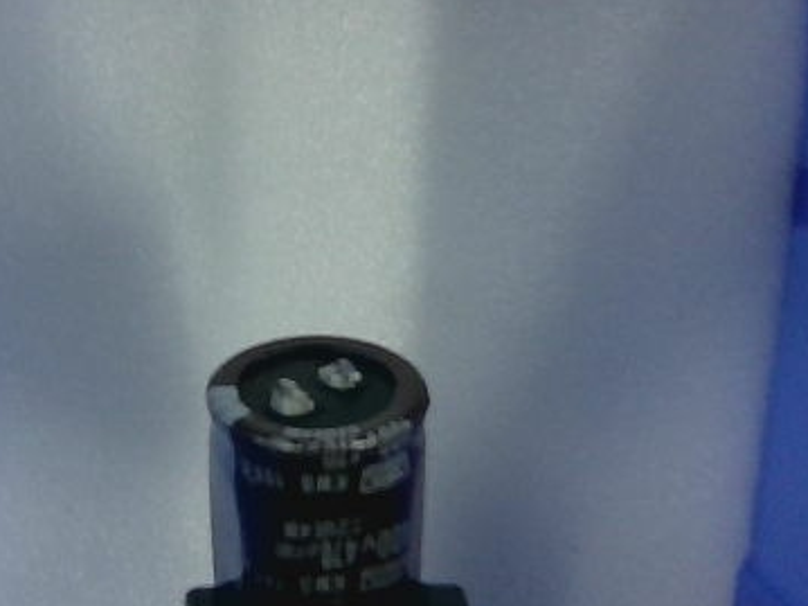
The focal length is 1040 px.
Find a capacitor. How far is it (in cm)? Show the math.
Location: (318, 435)
Endpoints: (214, 536), (419, 536)
Apparent size = 419 - 214 = 205 px
True size ≈ 2.9 cm
Depth = focal length × true size / apparent size = 1040 × 2.9 / 205 = 14.7 cm
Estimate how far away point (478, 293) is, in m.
0.238
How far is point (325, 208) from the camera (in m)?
0.230
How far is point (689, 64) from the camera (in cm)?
22.9
